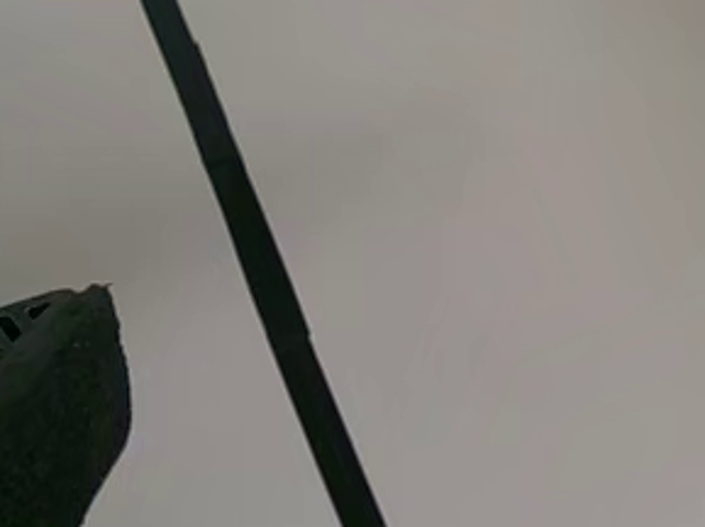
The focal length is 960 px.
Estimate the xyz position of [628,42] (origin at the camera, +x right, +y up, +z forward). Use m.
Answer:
(0.158, 0.128, 0.534)

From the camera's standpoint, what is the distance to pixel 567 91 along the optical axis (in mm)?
523

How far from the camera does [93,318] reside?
0.377 ft

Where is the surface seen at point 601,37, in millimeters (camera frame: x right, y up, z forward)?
(143, 130, 536)

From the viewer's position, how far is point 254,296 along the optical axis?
1.592ft

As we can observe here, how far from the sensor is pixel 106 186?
1.675ft

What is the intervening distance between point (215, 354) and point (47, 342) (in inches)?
14.61

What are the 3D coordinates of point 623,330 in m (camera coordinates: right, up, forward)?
(0.136, -0.034, 0.471)

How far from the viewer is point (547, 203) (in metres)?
0.498

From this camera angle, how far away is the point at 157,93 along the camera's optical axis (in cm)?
53.0

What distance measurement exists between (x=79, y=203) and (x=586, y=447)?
27.9 centimetres

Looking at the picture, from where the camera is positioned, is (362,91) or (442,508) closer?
(442,508)

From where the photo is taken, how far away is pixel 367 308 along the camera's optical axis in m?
0.481

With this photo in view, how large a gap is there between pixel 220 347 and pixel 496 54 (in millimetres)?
220

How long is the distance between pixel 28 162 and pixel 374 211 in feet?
0.578

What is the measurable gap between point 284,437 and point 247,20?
23.4cm

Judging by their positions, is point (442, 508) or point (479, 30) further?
point (479, 30)

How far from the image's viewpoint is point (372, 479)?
44.9cm

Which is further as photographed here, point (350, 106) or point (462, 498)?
point (350, 106)

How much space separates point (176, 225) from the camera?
50.1 cm

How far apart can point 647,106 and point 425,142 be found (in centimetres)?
12.7
